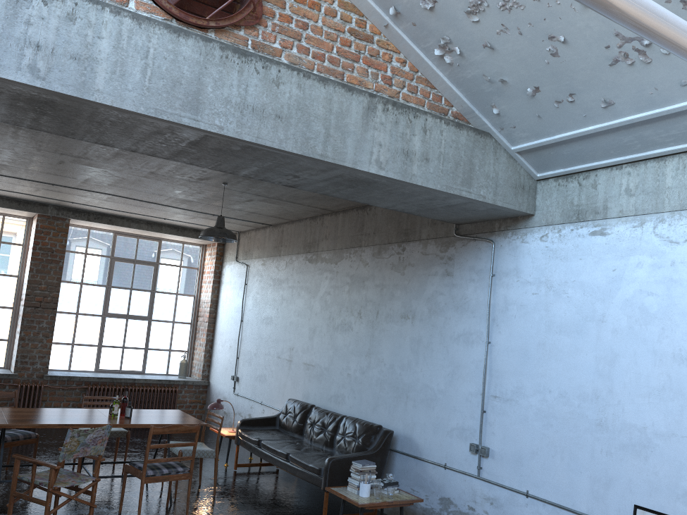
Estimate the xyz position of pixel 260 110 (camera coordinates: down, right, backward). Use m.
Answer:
(-1.09, -0.61, -4.62)

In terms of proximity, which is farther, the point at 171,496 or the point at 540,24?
the point at 171,496

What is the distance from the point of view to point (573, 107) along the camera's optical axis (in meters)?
5.12

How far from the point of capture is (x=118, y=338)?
503 inches

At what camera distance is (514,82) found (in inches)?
204

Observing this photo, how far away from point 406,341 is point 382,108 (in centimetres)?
331

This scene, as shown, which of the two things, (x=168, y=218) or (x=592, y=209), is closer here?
(x=592, y=209)

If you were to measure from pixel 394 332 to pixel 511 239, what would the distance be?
212 cm

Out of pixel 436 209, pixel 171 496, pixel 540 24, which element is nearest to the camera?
pixel 540 24

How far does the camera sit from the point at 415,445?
7.18 m

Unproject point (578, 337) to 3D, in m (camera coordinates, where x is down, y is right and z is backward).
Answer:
(0.71, 2.09, -5.53)

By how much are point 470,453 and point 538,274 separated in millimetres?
1991

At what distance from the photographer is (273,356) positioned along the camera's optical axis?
34.7 ft

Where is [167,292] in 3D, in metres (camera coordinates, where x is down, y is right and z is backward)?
(0.75, -3.75, -13.31)

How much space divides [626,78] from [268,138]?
8.79ft

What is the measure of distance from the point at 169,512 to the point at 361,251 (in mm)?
4049

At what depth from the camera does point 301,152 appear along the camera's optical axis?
4.79 meters

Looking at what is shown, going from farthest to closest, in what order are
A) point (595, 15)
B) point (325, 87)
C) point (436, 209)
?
point (436, 209) > point (325, 87) > point (595, 15)

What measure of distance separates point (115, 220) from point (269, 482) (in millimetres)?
6167

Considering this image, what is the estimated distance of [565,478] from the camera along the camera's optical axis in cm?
545

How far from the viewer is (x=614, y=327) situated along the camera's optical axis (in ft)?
17.2

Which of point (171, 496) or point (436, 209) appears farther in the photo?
point (171, 496)

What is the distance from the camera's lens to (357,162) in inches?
199
